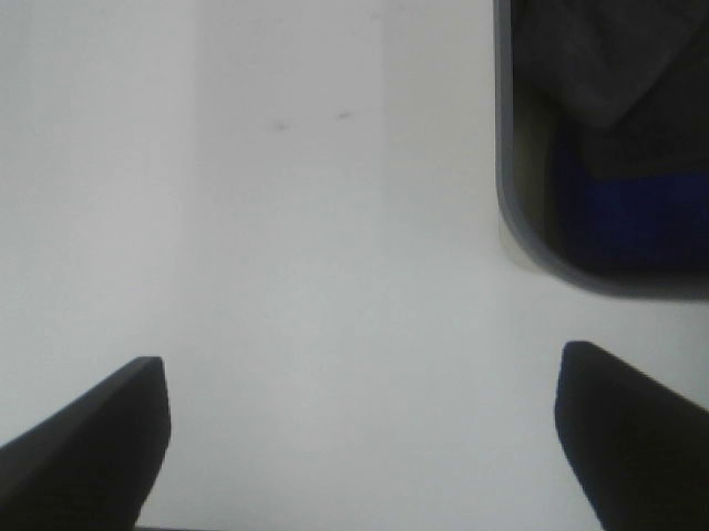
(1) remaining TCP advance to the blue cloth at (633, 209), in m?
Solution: Approximately 0.265 metres.
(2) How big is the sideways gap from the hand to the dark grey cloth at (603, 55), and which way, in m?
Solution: Right 0.175 metres.
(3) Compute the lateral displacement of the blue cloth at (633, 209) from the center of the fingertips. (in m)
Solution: Right 0.198 metres.
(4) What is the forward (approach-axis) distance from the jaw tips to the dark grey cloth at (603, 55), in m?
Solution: Approximately 0.297 metres.
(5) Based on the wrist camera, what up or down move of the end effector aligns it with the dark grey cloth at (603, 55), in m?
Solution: Up 0.058 metres.
